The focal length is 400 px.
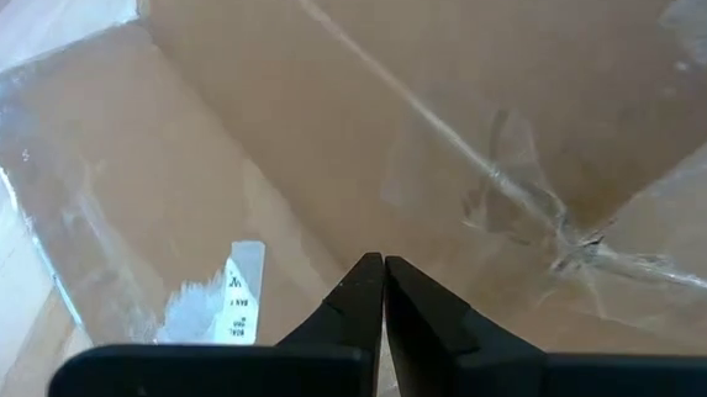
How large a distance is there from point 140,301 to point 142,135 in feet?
0.300

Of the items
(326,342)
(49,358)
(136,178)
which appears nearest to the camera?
(326,342)

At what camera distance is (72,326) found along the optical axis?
15.6 centimetres

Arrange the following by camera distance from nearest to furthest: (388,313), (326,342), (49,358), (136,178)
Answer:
(326,342) → (388,313) → (49,358) → (136,178)

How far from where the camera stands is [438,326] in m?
0.066

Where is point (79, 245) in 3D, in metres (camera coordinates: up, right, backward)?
(-0.021, -0.122, -0.173)

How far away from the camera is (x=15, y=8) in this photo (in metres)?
0.247

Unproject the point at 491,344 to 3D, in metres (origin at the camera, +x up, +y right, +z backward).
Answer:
(-0.022, 0.021, -0.061)

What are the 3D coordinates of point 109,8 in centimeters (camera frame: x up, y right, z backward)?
(12.6, -16.2, -26.0)

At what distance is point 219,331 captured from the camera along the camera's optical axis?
164 mm

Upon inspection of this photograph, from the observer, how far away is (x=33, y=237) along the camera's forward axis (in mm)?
171

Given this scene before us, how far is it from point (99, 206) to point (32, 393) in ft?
0.264

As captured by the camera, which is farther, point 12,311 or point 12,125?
point 12,125

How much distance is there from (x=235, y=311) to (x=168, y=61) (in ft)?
0.526

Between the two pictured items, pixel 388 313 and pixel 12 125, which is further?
pixel 12 125

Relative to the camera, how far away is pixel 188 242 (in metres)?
0.181

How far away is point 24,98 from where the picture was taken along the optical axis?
0.210 meters

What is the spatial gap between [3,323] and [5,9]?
208mm

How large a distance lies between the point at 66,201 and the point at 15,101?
74 mm

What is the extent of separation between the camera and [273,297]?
0.174 meters

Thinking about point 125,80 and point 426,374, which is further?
point 125,80

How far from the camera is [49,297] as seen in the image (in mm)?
160
